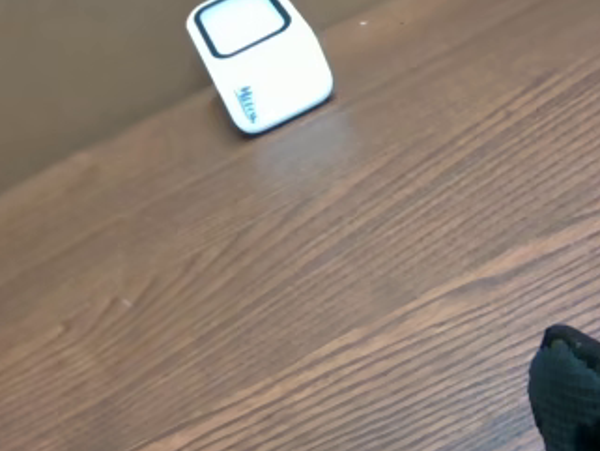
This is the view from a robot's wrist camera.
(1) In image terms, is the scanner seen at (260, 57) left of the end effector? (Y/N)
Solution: N
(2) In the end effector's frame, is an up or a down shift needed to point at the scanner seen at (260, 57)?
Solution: down
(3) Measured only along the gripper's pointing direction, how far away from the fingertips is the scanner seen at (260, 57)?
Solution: 15.5 in
